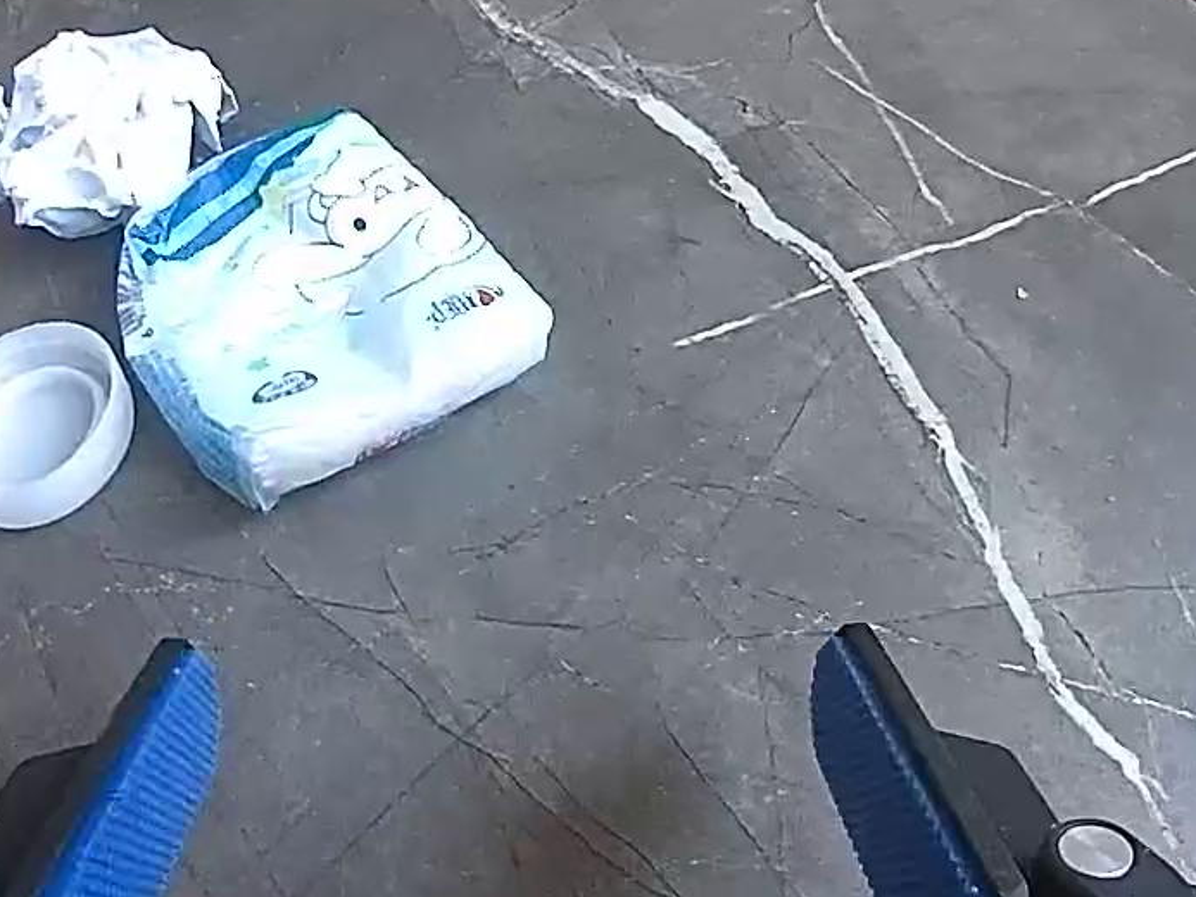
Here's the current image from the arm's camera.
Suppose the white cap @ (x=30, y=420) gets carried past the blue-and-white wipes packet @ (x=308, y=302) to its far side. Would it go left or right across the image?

Right

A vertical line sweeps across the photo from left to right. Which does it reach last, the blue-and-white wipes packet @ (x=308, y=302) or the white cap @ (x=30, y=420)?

The blue-and-white wipes packet

